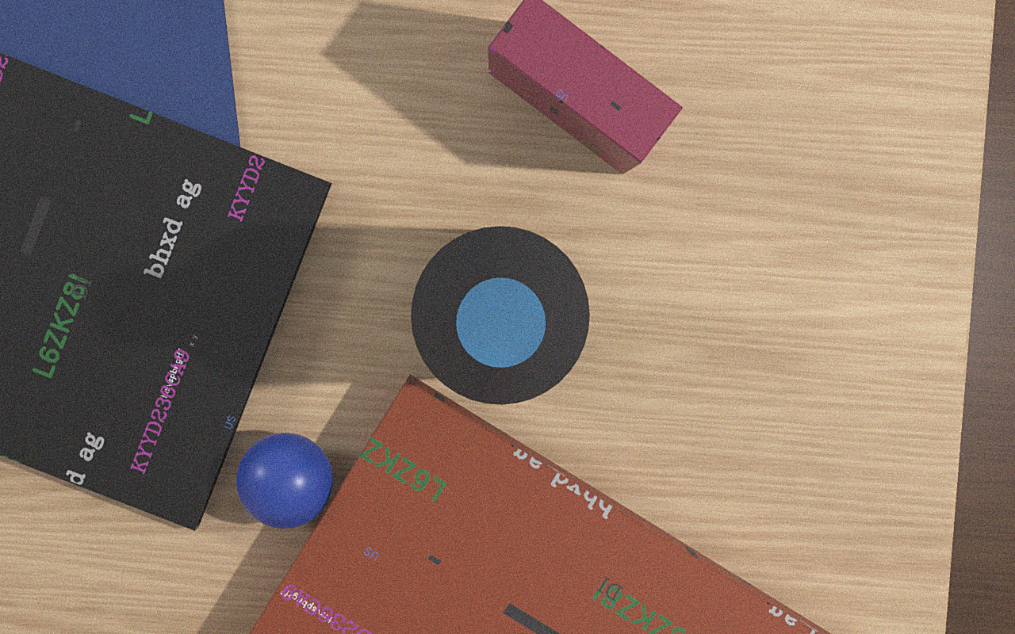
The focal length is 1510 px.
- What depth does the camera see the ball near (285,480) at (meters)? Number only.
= 0.654
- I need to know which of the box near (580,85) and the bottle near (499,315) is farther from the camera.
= box
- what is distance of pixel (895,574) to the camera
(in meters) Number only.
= 0.701
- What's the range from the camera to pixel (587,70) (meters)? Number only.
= 0.600
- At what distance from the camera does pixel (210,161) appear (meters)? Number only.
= 0.677
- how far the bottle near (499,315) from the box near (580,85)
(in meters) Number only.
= 0.136
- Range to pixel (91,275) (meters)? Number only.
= 0.678
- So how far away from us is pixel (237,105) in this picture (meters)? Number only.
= 0.689
